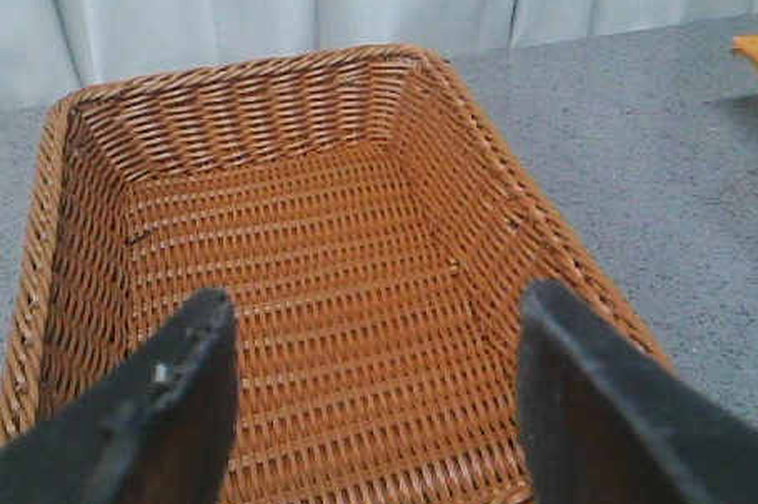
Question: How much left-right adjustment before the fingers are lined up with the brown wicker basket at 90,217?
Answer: 5.7 inches left

